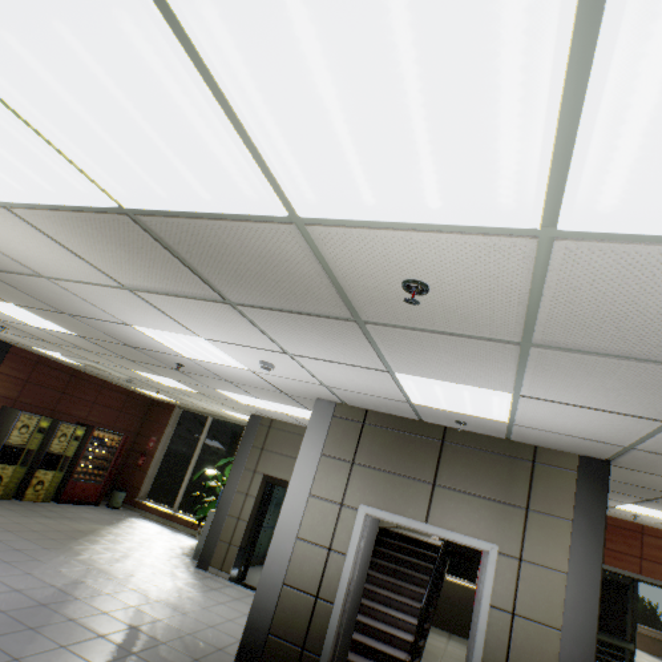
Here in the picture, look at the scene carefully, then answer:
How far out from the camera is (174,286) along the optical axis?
3.15 meters

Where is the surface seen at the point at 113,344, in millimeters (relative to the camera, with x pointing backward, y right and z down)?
(-6370, -3111, 211)

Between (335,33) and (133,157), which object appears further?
(133,157)

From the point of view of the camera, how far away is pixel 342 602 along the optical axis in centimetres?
451

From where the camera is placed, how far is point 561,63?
0.93 metres

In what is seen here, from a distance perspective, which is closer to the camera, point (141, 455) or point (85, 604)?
point (85, 604)

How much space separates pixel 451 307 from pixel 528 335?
47 cm

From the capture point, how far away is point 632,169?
1.11m

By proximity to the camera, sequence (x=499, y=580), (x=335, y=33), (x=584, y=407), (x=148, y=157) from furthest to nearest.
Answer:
1. (x=499, y=580)
2. (x=584, y=407)
3. (x=148, y=157)
4. (x=335, y=33)

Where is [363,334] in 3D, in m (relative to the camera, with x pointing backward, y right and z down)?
(-2.91, 0.23, 0.03)

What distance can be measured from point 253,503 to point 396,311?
787cm

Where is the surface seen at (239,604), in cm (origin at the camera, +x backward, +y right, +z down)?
(-732, -154, 471)

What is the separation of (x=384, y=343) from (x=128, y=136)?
1898 mm

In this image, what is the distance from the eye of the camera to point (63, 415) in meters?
11.8

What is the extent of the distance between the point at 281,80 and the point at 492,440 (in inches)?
176

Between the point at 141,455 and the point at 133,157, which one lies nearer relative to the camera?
the point at 133,157

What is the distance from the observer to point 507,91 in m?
1.03

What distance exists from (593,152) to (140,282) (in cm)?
305

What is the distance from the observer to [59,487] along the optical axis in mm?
11341

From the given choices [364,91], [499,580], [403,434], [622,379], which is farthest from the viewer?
[403,434]

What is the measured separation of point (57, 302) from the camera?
4.78 meters

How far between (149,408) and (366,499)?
11422mm

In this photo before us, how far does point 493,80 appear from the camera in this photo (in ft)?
3.34
